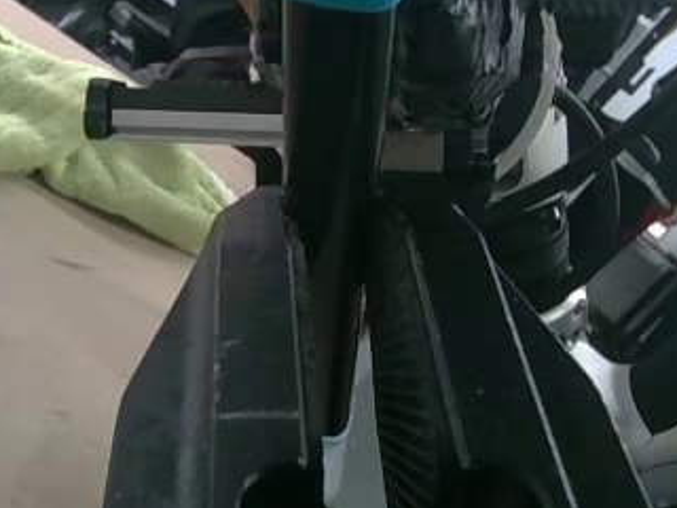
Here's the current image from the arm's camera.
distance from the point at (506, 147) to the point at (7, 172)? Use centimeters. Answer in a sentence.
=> The distance from the point at (506, 147) to the point at (7, 172) is 29.2 centimeters.
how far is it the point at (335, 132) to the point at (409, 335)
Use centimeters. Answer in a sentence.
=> Taking depth into account, the point at (335, 132) and the point at (409, 335) are 2.1 centimeters apart.
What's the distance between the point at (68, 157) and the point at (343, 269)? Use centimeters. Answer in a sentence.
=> Between the point at (68, 157) and the point at (343, 269), the distance is 35.5 centimeters.
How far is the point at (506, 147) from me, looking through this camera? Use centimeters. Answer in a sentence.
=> The z-distance from the camera to the point at (506, 147) is 16.9 centimeters.
